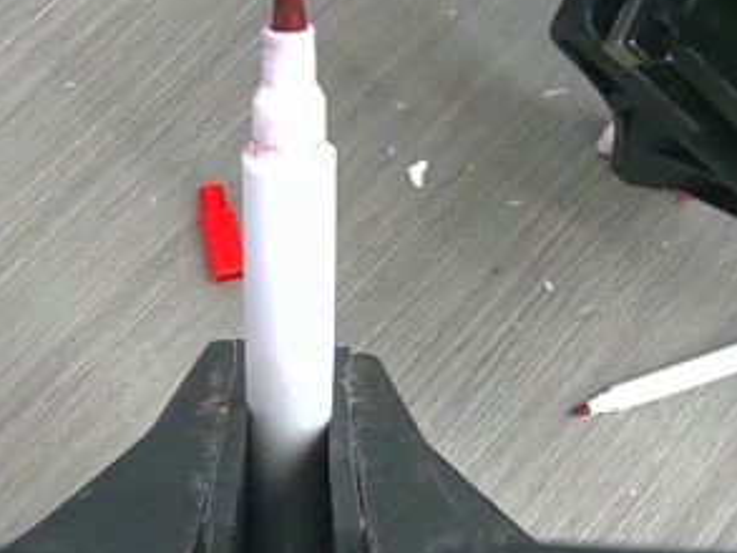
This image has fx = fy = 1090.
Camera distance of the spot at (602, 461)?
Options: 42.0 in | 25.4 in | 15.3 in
15.3 in
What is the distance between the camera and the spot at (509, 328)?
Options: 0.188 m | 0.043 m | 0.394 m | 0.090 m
0.394 m
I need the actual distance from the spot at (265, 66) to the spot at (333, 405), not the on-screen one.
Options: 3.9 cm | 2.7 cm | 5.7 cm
3.9 cm
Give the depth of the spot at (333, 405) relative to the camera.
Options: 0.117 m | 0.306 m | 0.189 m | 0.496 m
0.117 m
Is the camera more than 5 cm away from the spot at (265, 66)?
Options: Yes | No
Yes
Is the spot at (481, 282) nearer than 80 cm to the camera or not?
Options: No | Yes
Yes
